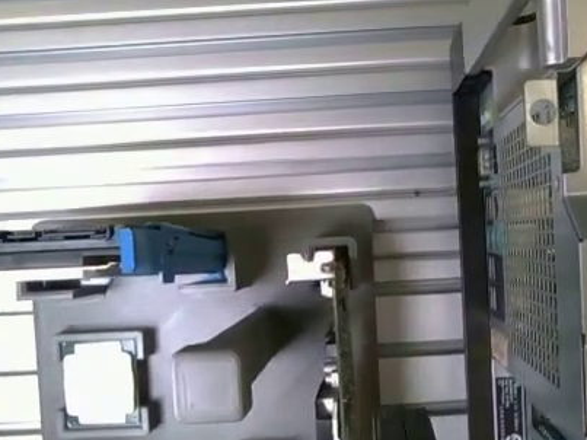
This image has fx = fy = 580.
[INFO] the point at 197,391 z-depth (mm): 224
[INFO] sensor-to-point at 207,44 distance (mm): 383
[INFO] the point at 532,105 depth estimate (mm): 204
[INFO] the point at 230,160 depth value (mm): 377
